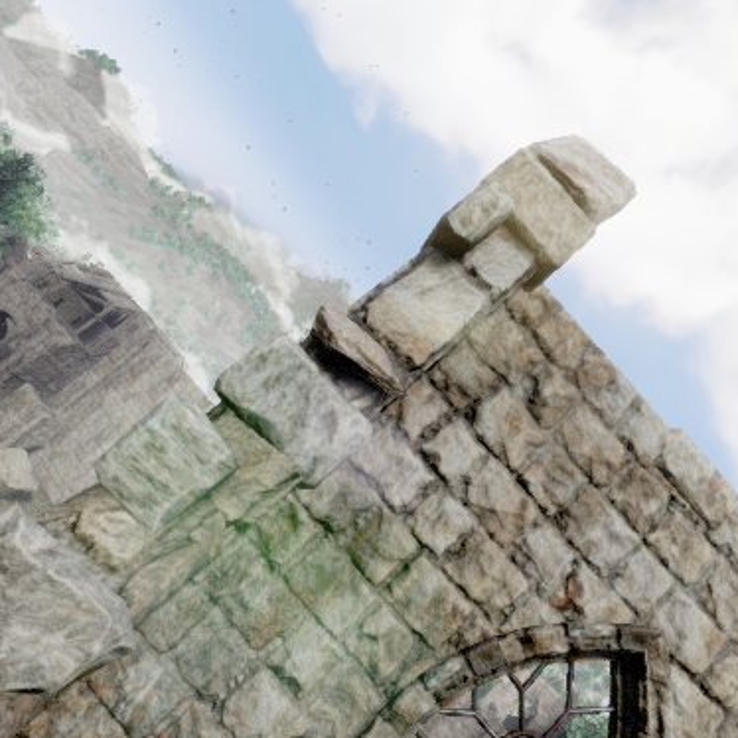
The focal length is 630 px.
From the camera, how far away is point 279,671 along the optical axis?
4087 mm

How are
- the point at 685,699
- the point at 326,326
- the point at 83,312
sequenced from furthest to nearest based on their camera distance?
the point at 83,312, the point at 685,699, the point at 326,326

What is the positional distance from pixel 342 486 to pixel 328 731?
1.55 meters

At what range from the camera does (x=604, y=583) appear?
14.6 ft

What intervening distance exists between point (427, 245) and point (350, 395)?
0.99 metres

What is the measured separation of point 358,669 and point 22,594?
3.06 m

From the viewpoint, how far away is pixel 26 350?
132ft

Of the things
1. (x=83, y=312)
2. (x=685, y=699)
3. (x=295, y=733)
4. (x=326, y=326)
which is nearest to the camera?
(x=326, y=326)

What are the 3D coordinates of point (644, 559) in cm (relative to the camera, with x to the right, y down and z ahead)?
(205, 141, 452)

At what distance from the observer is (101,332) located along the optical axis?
55.0m

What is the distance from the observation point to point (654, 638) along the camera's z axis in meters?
4.37

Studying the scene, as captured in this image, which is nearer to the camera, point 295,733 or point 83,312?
point 295,733

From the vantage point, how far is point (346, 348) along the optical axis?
8.44ft

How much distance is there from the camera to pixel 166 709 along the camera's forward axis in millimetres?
3975

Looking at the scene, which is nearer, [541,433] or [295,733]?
[295,733]

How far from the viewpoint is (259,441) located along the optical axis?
2509mm

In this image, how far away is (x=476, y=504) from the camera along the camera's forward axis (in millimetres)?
4447

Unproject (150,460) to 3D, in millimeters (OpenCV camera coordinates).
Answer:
(-710, 304, 2131)

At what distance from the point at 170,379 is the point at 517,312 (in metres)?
35.3

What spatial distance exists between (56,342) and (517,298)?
41.0 metres

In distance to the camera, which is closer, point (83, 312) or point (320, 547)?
point (320, 547)

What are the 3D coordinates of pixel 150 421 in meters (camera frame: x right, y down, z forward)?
(-0.72, 0.18, 2.18)

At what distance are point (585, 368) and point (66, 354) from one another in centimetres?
4208
